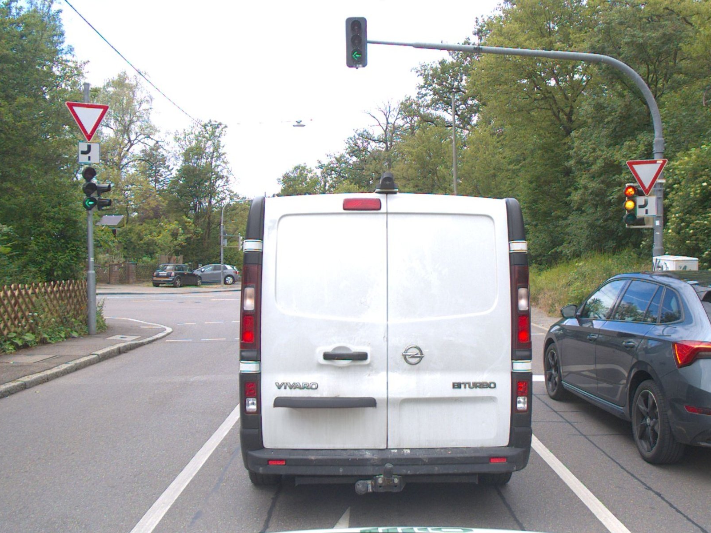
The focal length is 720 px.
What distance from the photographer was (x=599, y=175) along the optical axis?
25.6 metres

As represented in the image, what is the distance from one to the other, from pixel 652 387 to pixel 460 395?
2247mm

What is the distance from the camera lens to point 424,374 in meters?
4.13

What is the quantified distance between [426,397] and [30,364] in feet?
27.2

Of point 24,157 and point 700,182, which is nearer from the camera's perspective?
point 24,157

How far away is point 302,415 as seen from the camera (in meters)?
4.18

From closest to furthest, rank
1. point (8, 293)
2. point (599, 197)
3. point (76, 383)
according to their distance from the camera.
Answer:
point (76, 383) → point (8, 293) → point (599, 197)

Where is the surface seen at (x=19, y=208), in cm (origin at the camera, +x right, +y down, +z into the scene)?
(-728, -121, 1580)

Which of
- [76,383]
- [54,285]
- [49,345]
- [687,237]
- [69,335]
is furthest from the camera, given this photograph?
[687,237]

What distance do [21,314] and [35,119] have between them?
14.0 feet

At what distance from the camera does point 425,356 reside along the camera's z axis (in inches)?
165

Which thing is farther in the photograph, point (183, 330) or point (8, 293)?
point (183, 330)

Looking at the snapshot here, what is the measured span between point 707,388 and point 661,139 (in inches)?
735

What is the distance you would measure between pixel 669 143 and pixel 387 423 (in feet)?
63.3

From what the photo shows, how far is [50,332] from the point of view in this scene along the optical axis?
13.2 m

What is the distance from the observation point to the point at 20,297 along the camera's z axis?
1233cm

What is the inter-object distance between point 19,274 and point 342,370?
478 inches

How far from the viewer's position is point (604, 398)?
22.0 feet

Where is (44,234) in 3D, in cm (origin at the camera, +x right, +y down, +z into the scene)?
(-636, -62, 1492)

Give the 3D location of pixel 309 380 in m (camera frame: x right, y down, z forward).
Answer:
(-0.27, 0.64, 4.27)

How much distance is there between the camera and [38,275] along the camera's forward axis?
49.5 ft

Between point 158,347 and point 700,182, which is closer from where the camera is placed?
point 158,347

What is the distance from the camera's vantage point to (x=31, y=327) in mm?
12611
